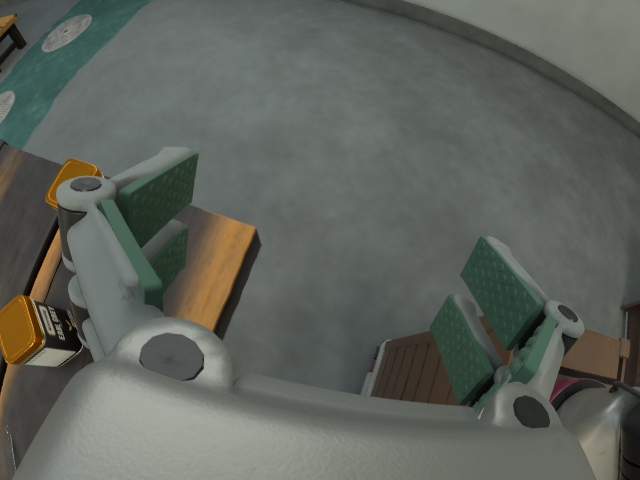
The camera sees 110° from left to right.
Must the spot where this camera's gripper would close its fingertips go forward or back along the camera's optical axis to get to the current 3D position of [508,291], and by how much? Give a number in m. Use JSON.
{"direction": "back", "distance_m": 0.031}

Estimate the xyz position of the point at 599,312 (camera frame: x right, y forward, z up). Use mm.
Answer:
(1426, 1252, -370)

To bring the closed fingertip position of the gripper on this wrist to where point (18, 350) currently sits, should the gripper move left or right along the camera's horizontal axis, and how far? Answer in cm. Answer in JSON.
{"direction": "left", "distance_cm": 38.8}

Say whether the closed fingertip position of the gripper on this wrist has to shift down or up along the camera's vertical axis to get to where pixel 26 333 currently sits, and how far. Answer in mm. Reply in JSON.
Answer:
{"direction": "down", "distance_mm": 114}

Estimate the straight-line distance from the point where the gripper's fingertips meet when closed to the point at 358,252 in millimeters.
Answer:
1170

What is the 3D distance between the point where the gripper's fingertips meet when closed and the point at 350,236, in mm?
1187

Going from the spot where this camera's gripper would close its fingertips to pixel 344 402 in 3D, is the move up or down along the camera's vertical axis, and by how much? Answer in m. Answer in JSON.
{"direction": "down", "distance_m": 0.018}

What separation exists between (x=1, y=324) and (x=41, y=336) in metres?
0.077

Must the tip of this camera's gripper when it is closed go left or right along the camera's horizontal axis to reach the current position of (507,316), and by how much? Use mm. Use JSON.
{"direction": "right", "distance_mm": 57}

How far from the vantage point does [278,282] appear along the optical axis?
122.8cm

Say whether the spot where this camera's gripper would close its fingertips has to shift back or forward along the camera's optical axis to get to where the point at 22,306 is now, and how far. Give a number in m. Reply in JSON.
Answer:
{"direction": "forward", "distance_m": 0.176}

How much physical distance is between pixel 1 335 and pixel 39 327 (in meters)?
0.072

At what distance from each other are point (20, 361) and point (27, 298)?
0.281 feet

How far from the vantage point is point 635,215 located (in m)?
1.491

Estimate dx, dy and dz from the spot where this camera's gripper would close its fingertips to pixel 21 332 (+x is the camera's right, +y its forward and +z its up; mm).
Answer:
(-385, 164, -114)

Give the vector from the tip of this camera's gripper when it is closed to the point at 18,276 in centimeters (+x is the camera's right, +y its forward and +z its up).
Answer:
(-54.8, 29.6, -6.2)

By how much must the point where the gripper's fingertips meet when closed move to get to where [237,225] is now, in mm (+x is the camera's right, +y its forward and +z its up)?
(-126, 356, 26)

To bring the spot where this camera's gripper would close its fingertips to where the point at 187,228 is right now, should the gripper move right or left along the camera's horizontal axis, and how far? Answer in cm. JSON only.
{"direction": "left", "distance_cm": 5.5}

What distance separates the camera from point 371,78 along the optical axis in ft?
5.374

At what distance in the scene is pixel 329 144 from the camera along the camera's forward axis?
4.788 feet
